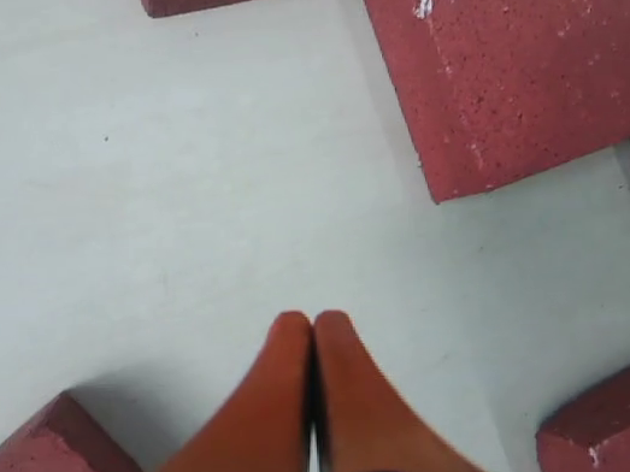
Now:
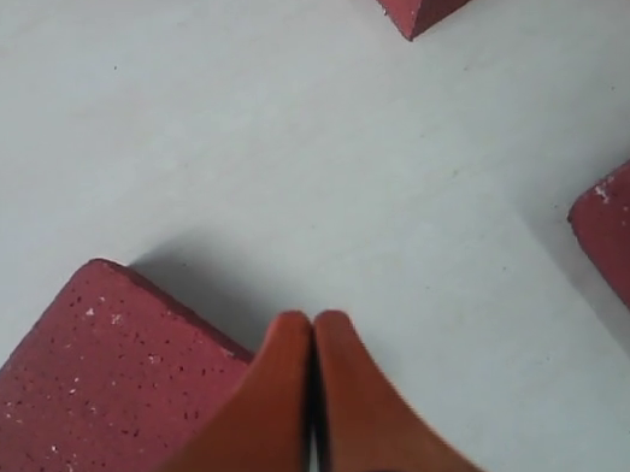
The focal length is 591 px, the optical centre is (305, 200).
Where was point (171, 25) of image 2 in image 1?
[188, 107]
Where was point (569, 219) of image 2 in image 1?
[536, 435]
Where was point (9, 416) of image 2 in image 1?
out of view
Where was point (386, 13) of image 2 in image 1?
[420, 166]
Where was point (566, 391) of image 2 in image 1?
out of view
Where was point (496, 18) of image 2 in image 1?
[521, 204]
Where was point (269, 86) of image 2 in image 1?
[280, 212]
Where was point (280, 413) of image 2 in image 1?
on the gripper
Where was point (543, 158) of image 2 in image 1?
[526, 363]
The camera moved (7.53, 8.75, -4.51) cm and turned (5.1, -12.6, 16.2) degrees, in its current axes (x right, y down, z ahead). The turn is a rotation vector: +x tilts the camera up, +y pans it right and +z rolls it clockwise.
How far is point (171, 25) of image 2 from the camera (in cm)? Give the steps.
Same point in image 1: (188, 107)
Lens distortion: small
Corrected for the turn = (188, 107) rotated by (-5.1, 12.6, -16.2) degrees = (305, 178)
Shift in y = 178 − 25 = 153 px
Pixels from centre = 178 − 200 = -22 px
Depth = (focal length × move down − pixels from centre × move ahead) ÷ shift = (591 × 8.75 − (-22) × (-4.51)) ÷ 153 = (5171.25 − 99.22) ÷ 153 = 5072.03 ÷ 153 = 33.2 cm
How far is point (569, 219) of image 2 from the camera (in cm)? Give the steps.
Same point in image 1: (536, 435)
Lens distortion: small
Corrected for the turn = (536, 435) rotated by (-5.1, 12.6, -16.2) degrees = (794, 427)
Shift in x = 794 − 569 = 225 px
Pixels from centre = 794 − 305 = 489 px
Depth = (focal length × move right − pixels from centre × move ahead) ÷ shift = (591 × 7.53 − 489 × (-4.51)) ÷ 225 = (4450.23 − (-2205.39)) ÷ 225 = 6655.62 ÷ 225 = 29.6 cm
